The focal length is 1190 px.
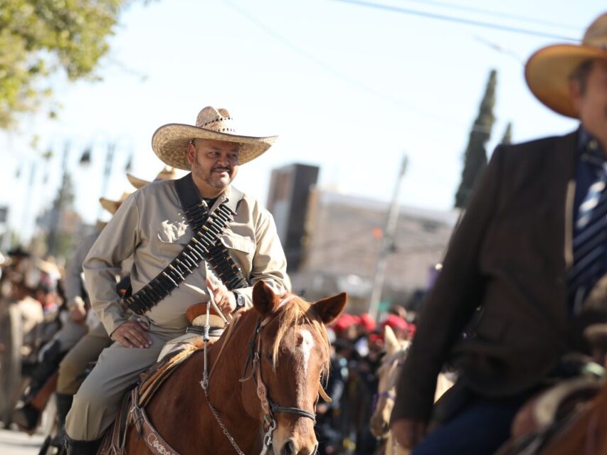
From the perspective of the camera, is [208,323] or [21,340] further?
[21,340]

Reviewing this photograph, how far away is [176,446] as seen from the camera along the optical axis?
263 inches

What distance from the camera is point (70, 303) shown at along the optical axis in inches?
485

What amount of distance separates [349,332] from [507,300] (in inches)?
597

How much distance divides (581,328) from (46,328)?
16.3 metres

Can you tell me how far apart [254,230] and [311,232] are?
67799 mm

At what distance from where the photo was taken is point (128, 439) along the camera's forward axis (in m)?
7.03

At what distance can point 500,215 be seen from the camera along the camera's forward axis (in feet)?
13.3

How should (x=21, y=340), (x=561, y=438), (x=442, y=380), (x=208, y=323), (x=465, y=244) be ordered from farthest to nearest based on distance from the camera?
(x=21, y=340) > (x=442, y=380) > (x=208, y=323) > (x=465, y=244) > (x=561, y=438)

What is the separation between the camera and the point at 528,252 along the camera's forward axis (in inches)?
154

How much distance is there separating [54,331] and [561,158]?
15257mm

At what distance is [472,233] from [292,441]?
2.04m

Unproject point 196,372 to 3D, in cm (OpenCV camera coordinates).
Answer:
(-61, 83, 683)

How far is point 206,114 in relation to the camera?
7678 millimetres

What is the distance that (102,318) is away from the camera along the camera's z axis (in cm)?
742

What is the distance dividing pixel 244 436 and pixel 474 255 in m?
2.71

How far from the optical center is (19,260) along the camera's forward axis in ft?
70.5

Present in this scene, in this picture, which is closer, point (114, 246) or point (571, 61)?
point (571, 61)

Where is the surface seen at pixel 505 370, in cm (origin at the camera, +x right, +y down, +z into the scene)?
(66, 47, 393)

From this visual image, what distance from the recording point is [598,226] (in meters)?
3.87

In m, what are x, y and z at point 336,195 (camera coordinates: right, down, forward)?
(2.04, -1.98, 73.18)

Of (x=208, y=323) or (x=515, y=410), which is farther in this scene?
(x=208, y=323)

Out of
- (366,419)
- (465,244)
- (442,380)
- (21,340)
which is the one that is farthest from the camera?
(21,340)
